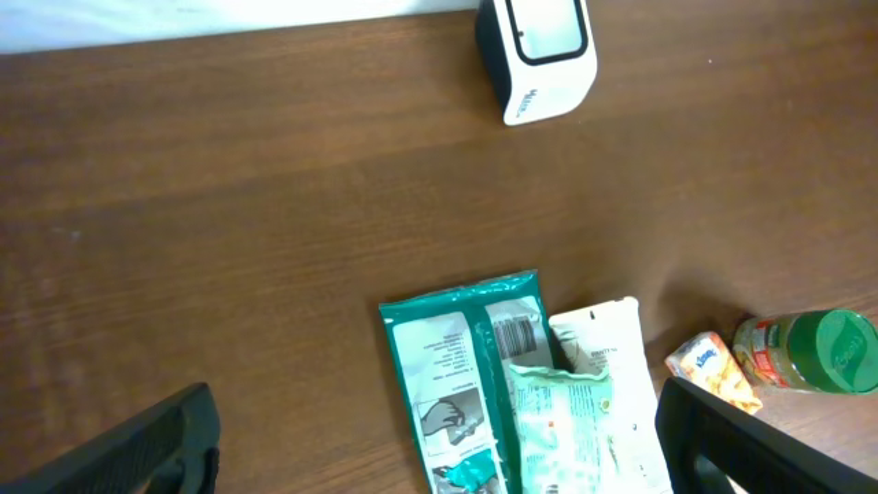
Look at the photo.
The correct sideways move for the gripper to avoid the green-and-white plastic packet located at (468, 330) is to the left.
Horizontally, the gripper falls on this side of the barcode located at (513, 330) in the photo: left
